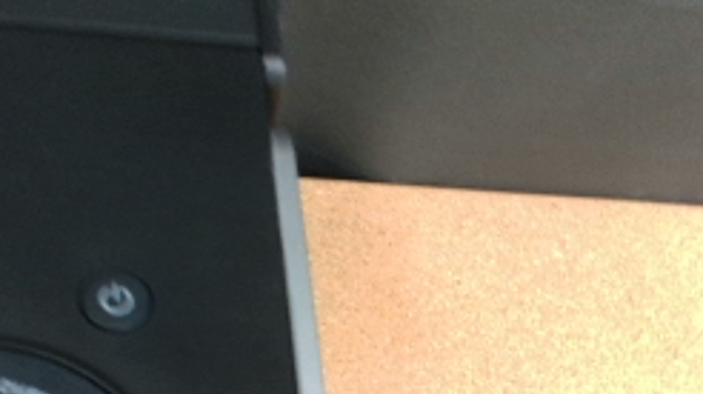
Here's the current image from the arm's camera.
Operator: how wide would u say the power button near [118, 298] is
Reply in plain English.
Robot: Something like 0.011 m.
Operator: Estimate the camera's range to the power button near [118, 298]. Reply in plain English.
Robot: That's 0.152 m.
